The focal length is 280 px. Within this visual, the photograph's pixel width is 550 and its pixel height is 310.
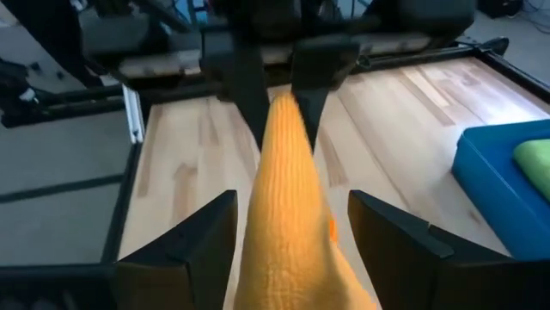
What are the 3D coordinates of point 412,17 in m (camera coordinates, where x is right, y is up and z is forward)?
(0.064, 0.063, 0.127)

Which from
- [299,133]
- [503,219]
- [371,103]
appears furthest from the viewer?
[371,103]

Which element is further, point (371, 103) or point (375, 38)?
point (371, 103)

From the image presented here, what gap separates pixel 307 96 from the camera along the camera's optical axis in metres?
0.134

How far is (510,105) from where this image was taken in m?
0.505

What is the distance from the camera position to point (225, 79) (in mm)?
133

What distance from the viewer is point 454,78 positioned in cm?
57.9

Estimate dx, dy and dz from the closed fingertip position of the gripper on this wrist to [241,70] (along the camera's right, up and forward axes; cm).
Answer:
(-2.6, 5.8, 2.2)

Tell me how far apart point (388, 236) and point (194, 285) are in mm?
53

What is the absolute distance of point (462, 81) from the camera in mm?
572

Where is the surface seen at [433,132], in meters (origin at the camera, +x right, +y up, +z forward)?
(0.268, 0.039, 0.468)

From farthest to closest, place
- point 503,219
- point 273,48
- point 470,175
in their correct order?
point 470,175 > point 503,219 > point 273,48

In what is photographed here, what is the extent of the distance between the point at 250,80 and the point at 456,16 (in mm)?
98

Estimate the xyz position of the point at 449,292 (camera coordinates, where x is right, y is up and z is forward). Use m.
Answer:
(0.036, -0.028, 0.056)

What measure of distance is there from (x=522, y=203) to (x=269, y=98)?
30.9 cm

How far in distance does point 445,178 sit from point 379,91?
0.234 metres

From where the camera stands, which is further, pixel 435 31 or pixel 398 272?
pixel 435 31

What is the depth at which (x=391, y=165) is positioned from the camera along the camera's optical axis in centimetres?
42.1

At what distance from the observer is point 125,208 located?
39.3 cm

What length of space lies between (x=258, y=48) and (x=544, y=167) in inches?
15.35

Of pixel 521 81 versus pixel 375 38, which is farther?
pixel 521 81

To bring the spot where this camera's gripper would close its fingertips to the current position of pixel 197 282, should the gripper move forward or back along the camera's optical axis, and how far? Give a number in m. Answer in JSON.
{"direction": "back", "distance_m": 0.047}

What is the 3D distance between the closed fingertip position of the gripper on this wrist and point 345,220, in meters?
0.272

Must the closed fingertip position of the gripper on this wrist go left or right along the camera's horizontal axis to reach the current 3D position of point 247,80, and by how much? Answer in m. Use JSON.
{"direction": "left", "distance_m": 0.023}

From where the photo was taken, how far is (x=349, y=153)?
44.4 cm

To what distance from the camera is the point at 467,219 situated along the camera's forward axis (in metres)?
0.351

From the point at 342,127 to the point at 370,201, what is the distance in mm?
409
